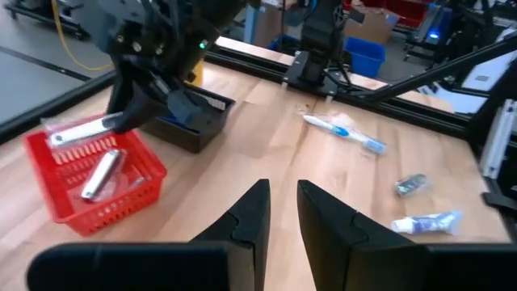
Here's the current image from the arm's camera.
> sideways offset the red basket located at column 63, row 168 vs gripper
Left: 0.27 metres
> Along the gripper's forward direction, how far do the fingertips have left to the red basket located at column 63, row 168?
0.22 metres
> Tell me the gap between the fingertips and the black basket located at column 191, row 140.
0.30 metres
